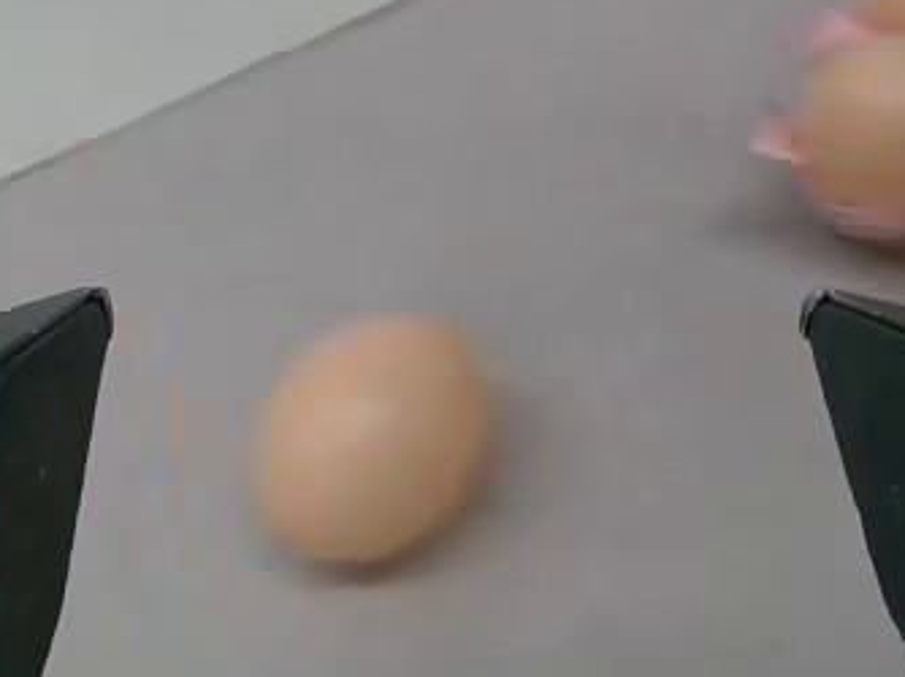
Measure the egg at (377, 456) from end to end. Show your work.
Real size ≈ 4.4 cm
Edges: (377, 315), (377, 567)
Apparent size = 567 - 315 = 252 px
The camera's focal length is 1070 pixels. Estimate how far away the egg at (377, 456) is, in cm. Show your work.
Depth = focal length * real size / apparent size = 1070 * 4.4 / 252 = 18.7 cm
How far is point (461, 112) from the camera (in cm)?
28.2
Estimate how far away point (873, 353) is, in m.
0.093
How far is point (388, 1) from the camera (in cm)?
33.1
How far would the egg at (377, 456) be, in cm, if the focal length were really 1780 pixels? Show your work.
Depth = focal length * real size / apparent size = 1780 * 4.4 / 252 = 31.1 cm
